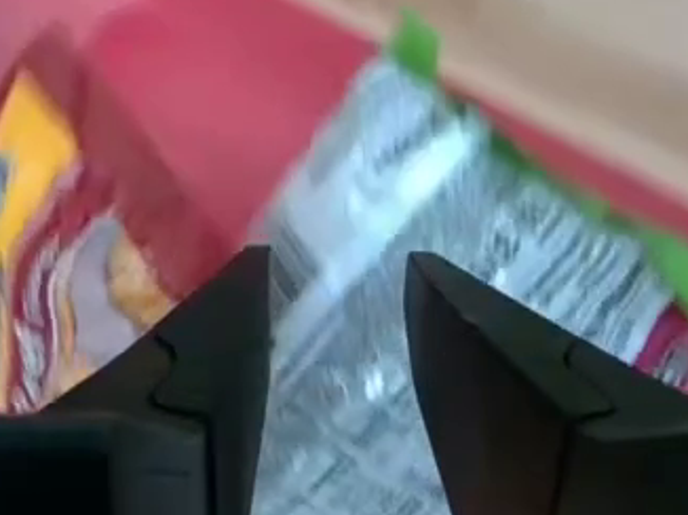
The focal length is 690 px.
Query: After going 2.4 cm forward, am I still short of the silver-and-green snack packet at 448,235?
Result: Yes.
Query: The silver-and-green snack packet at 448,235 left of the gripper?
Result: No.
